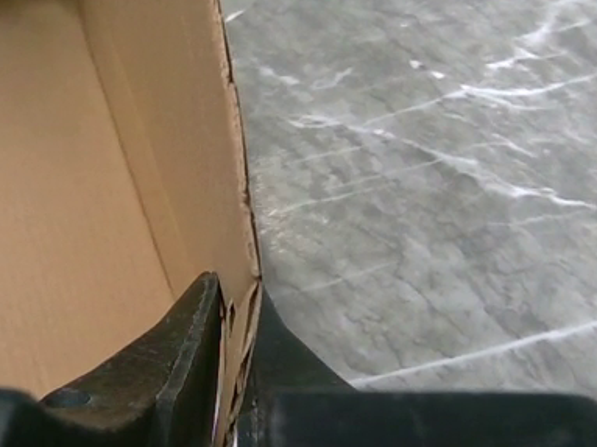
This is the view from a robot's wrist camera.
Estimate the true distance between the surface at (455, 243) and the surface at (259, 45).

Around 12.1 centimetres.

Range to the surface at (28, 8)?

27.5 centimetres from the camera.

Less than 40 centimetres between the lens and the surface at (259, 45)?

Yep

